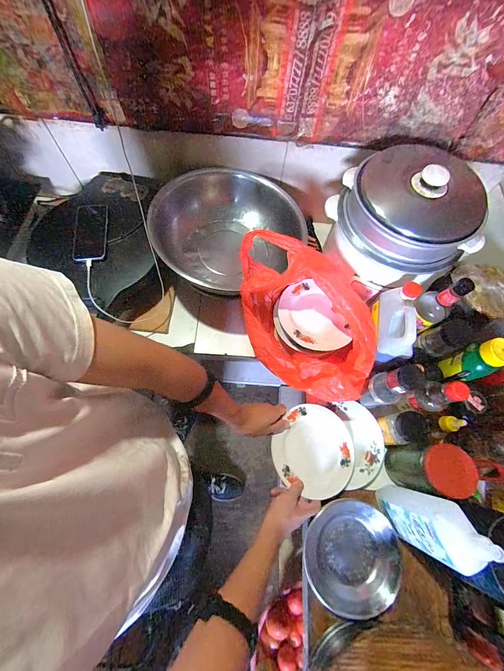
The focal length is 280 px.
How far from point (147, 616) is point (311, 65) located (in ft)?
3.372

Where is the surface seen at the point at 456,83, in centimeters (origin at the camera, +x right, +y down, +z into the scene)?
(40.9, -50.5, 55.4)

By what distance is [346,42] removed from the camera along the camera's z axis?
51.0 cm

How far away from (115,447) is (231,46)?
0.737 m

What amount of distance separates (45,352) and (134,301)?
47.6 cm

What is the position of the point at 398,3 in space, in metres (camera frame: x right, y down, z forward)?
(0.244, -0.554, 0.461)

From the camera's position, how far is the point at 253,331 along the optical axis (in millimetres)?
647

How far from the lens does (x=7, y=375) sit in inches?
8.29

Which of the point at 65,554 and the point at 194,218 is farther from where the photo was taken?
the point at 194,218

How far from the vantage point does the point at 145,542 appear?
34.8cm

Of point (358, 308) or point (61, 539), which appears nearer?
point (61, 539)

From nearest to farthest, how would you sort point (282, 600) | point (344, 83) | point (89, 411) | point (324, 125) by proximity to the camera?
point (89, 411)
point (344, 83)
point (324, 125)
point (282, 600)

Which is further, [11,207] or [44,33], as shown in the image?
[11,207]

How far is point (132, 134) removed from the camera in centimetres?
69.5

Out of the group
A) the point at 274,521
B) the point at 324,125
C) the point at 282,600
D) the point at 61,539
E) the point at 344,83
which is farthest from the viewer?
the point at 282,600

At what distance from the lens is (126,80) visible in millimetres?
584

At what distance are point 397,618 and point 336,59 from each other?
3.480 ft

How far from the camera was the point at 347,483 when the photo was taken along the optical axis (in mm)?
628

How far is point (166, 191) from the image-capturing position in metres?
0.727

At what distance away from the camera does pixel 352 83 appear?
57.0 centimetres

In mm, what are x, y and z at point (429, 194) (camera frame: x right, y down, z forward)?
(360, -286, 559)

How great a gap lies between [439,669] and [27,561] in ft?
2.266

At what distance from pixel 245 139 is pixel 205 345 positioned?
20.97 inches
